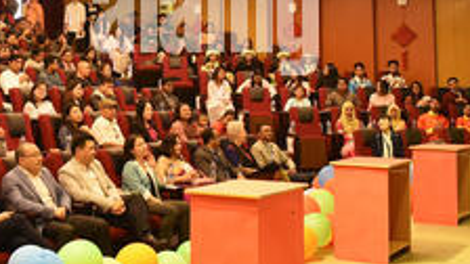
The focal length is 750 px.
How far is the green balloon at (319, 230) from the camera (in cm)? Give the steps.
Endpoints: (318, 212), (318, 246)
Real size ≈ 22.5 cm
Apparent size = 246 - 212 = 34 px
Distance = focal length · real size / apparent size = 750 · 22.5 / 34 = 496.3 cm
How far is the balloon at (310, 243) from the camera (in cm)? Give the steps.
Endpoints: (310, 227), (310, 260)
Real size ≈ 20.6 cm
Apparent size = 260 - 227 = 33 px
Distance = focal length · real size / apparent size = 750 · 20.6 / 33 = 468.2 cm
